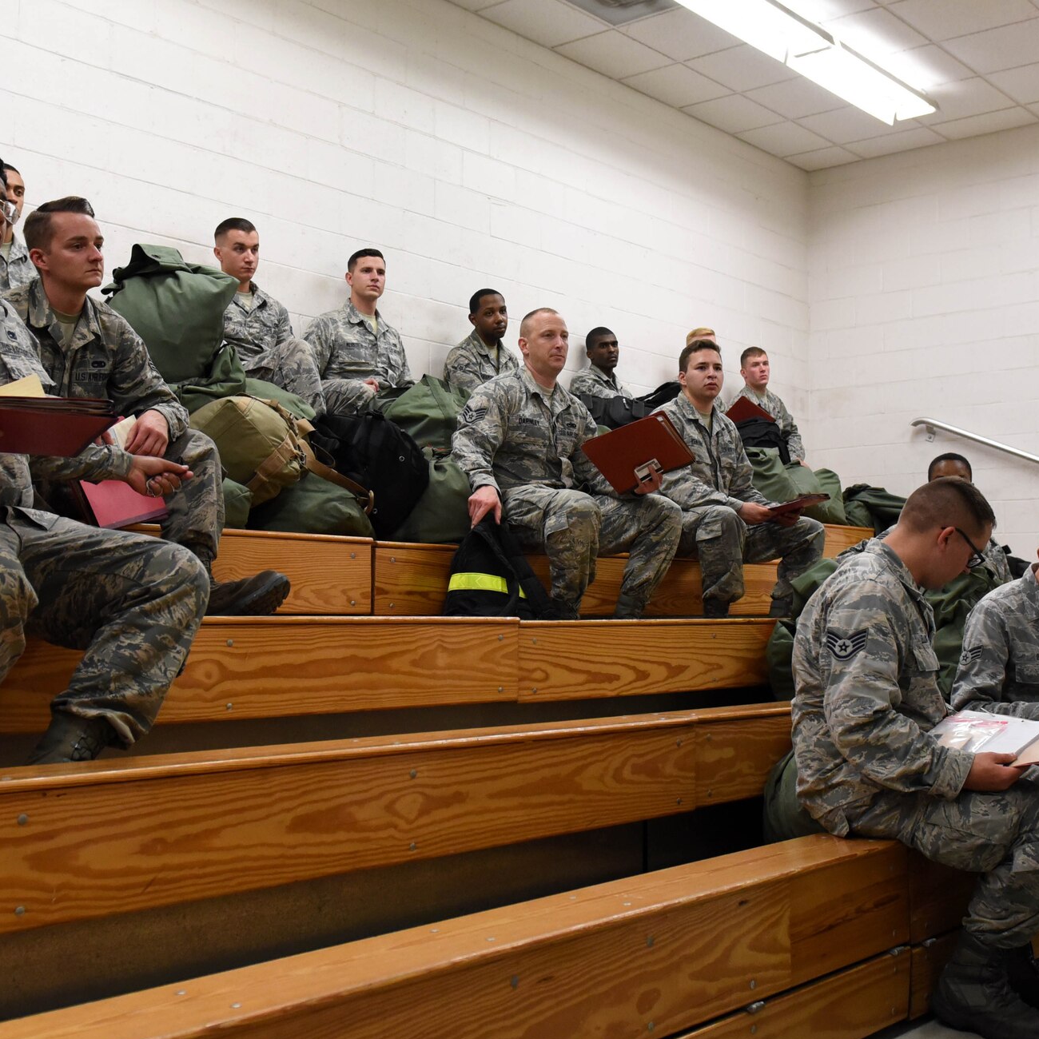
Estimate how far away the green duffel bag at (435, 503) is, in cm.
353.1
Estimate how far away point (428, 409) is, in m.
4.20
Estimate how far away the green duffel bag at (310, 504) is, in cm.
322.1
